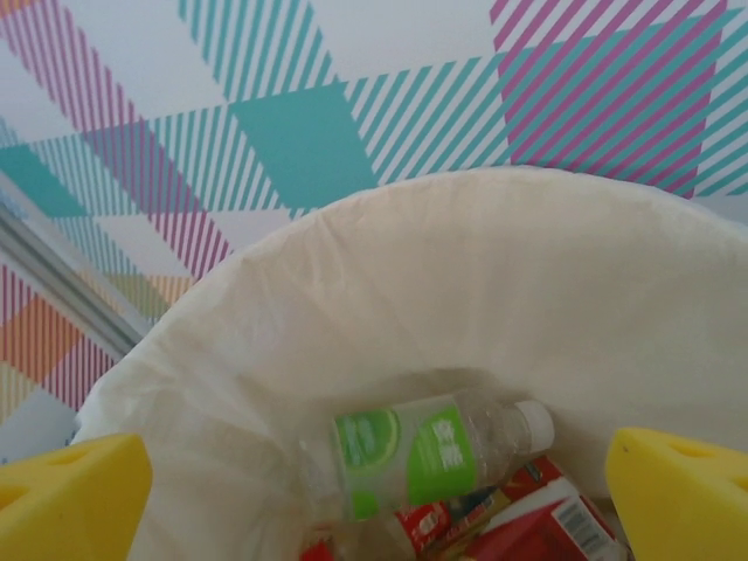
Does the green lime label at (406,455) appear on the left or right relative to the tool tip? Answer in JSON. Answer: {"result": "right"}
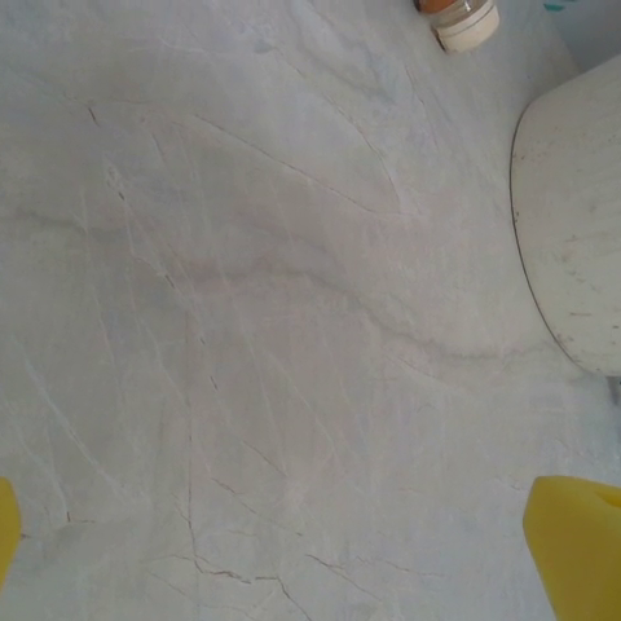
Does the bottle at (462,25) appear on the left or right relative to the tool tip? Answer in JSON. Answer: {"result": "right"}
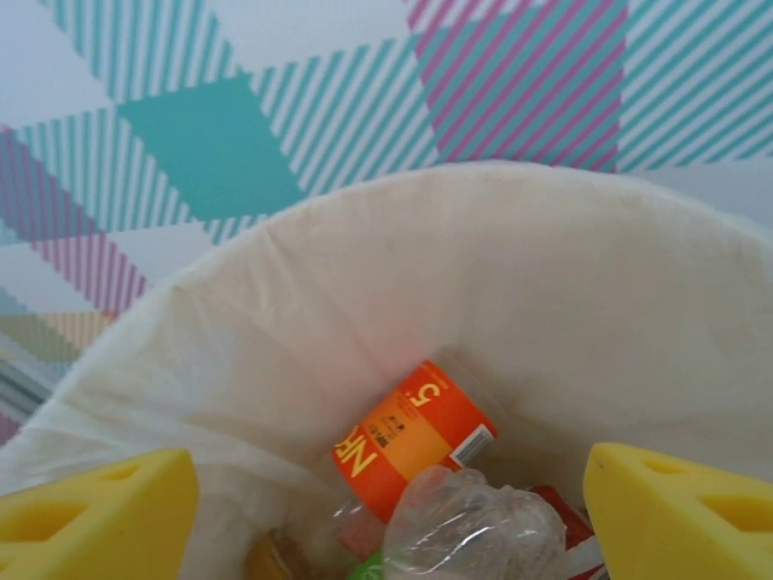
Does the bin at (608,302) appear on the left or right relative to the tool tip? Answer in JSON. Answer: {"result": "right"}
